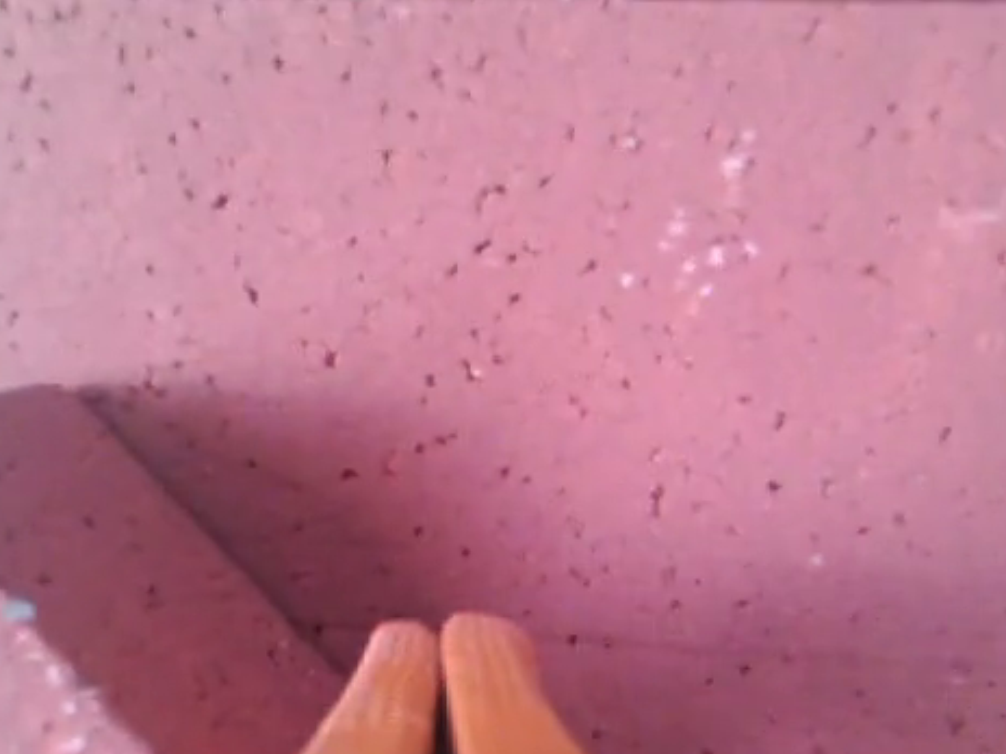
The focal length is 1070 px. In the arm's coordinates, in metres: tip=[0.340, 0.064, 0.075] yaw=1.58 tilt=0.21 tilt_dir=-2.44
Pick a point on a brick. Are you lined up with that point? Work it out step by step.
Brick: pixel (31, 698)
Where the gripper would land: (481, 563)
Gap right in the picture ~ -0.047 m
Gap up in the picture ~ -0.002 m
Picture right, in the arm's axes = (cos(yaw), sin(yaw)) = (cos(1.58), sin(1.58)) = (-0.009, 1.000)
Picture up, in the arm's axes = (-sin(yaw), cos(yaw)) = (-1.000, -0.009)
Move = gap right * picture right + gap up * picture up = -0.047 * (-0.009, 1.000) + (-0.002) * (-1.000, -0.009) = (0.002, -0.047) m
Goal = tip + move = (0.340, 0.064) + (0.002, -0.047) = (0.342, 0.017) m
Distance to move = sqrt(0.002**2 + (-0.047)**2) = 0.047 m
Lined up (within 0.02 m)? 0.047 >= 0.02, so no
